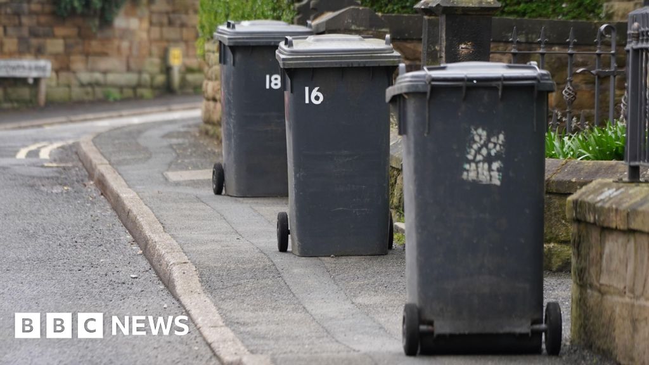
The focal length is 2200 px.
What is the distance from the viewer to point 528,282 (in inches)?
382

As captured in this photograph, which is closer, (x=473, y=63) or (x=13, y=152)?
(x=473, y=63)

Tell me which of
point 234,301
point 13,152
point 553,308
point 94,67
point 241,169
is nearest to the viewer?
point 553,308

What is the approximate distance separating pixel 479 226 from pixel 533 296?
0.41 m

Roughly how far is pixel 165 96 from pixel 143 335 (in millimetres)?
40186

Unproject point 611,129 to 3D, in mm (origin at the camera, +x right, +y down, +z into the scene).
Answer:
(1925, -354, 14711)

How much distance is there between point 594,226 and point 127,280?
451 cm

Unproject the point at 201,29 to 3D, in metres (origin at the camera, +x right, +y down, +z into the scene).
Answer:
(-1.75, -2.18, 31.30)

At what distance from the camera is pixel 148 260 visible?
589 inches

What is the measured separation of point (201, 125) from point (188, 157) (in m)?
6.23

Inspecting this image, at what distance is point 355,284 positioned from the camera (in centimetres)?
1279

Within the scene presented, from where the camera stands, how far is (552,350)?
384 inches

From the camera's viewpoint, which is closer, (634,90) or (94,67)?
(634,90)

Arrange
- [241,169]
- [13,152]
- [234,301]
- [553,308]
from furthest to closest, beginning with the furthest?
[13,152] → [241,169] → [234,301] → [553,308]

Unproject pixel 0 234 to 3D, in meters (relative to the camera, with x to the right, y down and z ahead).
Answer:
(-2.50, 0.40, 16.95)

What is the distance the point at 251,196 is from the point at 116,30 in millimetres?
30043

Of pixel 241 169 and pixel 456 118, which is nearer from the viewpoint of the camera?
pixel 456 118

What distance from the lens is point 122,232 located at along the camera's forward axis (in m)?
17.3

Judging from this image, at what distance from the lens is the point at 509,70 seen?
9937mm

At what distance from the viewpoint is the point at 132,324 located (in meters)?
11.6

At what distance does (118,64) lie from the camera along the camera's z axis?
163 ft

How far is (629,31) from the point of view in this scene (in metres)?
10.3

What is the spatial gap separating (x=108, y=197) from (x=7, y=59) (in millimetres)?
25180
